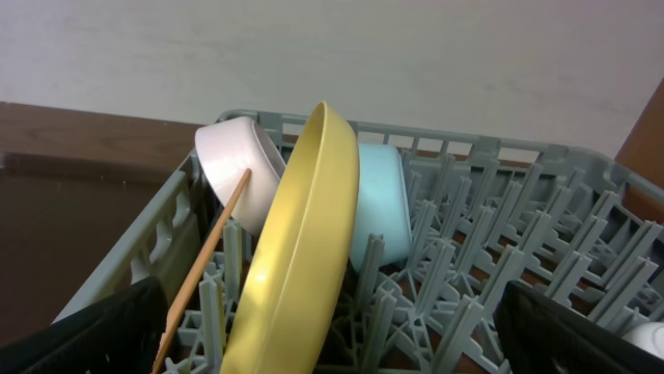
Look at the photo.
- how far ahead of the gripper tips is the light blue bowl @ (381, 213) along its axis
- approximately 156 mm
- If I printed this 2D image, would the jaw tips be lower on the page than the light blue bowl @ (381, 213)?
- yes
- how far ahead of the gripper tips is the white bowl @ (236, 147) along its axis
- approximately 199 mm
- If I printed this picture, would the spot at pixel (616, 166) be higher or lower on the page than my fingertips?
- higher
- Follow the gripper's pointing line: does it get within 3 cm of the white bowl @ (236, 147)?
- no
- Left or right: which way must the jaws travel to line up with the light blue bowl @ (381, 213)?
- right
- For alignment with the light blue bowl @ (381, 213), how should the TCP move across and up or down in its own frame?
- 39 mm to the right, 56 mm down
